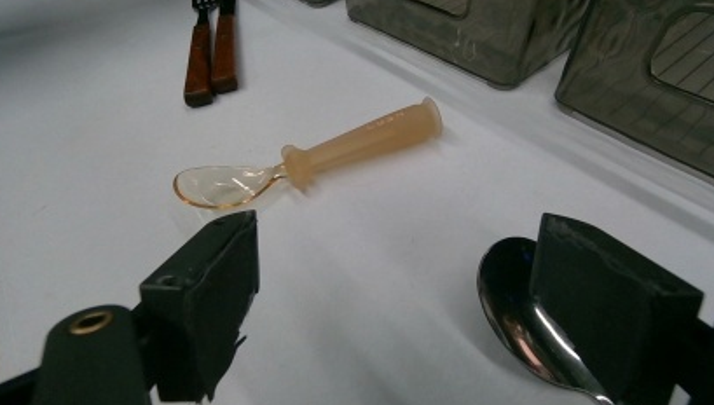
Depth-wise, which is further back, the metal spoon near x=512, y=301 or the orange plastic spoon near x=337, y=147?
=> the orange plastic spoon
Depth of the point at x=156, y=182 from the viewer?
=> around 7.7 in
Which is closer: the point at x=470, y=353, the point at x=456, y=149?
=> the point at x=470, y=353
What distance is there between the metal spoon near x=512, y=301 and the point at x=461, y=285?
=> around 1.0 in
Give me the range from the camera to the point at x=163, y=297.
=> around 2.4 in
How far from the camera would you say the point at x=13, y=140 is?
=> around 9.2 in
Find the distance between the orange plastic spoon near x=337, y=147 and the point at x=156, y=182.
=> around 3.8 in
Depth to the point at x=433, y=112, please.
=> around 7.5 in
